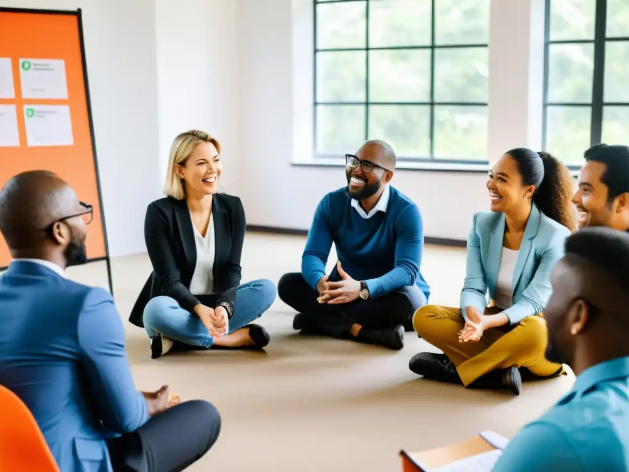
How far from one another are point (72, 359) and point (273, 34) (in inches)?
260

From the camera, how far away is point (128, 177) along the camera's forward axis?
6.96 m

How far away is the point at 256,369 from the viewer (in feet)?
12.3

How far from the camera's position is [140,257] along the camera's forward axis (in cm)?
690

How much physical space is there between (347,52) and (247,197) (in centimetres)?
173

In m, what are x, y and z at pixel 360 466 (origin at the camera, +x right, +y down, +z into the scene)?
(0.15, 0.74, 2.67)

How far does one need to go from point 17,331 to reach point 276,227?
6.50 m

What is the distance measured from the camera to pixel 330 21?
26.3ft

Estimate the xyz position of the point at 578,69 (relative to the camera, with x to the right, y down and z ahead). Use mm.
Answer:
(2162, -1363, 6820)

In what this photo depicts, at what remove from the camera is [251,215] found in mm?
8378

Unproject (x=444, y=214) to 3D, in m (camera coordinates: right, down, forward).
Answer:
(1.13, -0.18, 7.25)

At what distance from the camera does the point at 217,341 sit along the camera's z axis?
402cm

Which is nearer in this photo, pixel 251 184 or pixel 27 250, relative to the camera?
pixel 27 250

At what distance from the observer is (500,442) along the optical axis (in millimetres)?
1769

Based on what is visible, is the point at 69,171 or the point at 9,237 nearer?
the point at 9,237

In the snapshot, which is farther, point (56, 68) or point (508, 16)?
point (508, 16)

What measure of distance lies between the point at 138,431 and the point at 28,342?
0.44 meters

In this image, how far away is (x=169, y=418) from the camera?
2.12 metres

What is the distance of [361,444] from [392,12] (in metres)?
5.52

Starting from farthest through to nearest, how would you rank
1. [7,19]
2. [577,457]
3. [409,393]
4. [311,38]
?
[311,38], [7,19], [409,393], [577,457]

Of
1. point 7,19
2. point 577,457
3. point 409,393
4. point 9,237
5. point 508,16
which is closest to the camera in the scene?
point 577,457

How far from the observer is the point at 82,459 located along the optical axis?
179 cm

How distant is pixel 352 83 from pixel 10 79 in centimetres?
358
